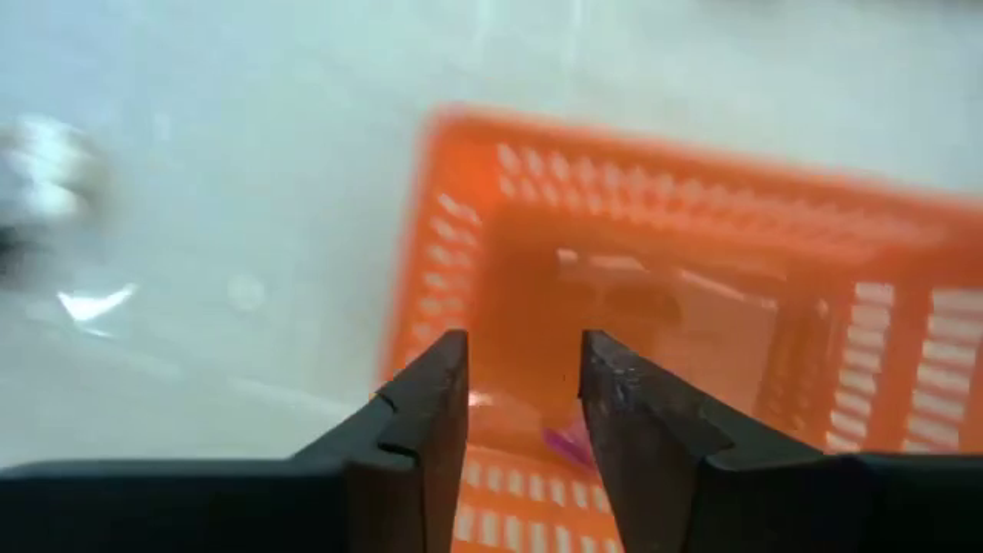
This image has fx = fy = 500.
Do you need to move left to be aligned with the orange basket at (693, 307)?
no
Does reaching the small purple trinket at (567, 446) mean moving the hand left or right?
right
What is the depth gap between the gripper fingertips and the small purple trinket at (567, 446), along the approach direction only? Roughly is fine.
around 4 centimeters
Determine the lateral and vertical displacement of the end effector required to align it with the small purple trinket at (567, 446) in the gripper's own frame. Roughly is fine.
right 2 centimeters and down 6 centimeters
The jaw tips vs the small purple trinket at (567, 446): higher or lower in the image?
higher
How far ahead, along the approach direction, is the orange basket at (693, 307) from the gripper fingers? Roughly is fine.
around 6 centimeters
